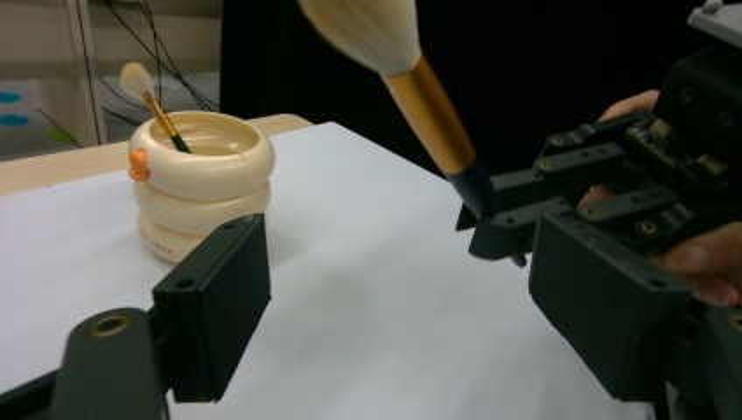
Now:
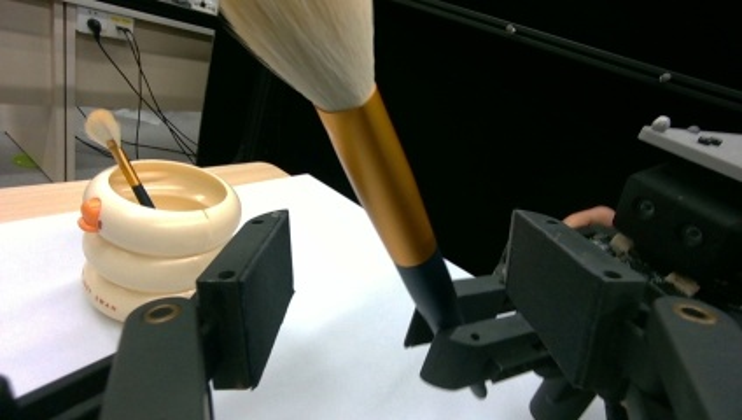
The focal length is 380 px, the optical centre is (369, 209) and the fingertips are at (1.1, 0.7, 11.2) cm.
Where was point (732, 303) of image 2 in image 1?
out of view
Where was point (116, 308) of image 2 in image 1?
[171, 251]
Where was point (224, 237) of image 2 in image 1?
[261, 180]
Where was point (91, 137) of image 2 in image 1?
[127, 91]
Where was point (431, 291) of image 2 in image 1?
[474, 189]
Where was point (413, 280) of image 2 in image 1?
[460, 183]
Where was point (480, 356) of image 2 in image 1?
[515, 235]
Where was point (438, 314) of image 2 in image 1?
[481, 204]
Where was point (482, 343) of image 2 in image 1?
[516, 225]
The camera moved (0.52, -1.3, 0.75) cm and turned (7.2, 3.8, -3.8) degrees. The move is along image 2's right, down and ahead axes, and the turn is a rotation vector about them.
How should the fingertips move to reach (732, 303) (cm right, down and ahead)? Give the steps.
Same point in image 1: out of view, so can't triangulate
Depth by eye ≈ 14.2 cm
Right of the camera ≈ 13.7 cm
Down from the camera ≈ 3.6 cm
Offset = (right, down, depth) − fingertips = (13.7, 3.6, 14.2) − (1.1, 0.7, 11.2) = (12.6, 2.9, 3.0) cm
If I closed now, would that point be between the fingertips? no
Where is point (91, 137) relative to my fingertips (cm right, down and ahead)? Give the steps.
Same point in image 1: (127, 91)
Lens distortion: small
Corrected for the turn = (127, 91) rotated by (-7.2, -3.8, 3.8) degrees = (106, 121)
Disparity in y = 121 − 137 = -16 px
Pixels from centre = 121 − 209 = -88 px
Depth = (focal length × move down − pixels from centre × move ahead) ÷ disparity = (380 × (-1.3) − (-88) × 0.75) ÷ (-16) = (-494 − (-66)) ÷ (-16) = -428 ÷ (-16) = 26.8 cm
Right of the camera ≈ -19.8 cm
Down from the camera ≈ -5.1 cm
Offset = (right, down, depth) − fingertips = (-19.8, -5.1, 26.8) − (1.1, 0.7, 11.2) = (-20.9, -5.8, 15.6) cm
If I closed now, would that point be between the fingertips? no
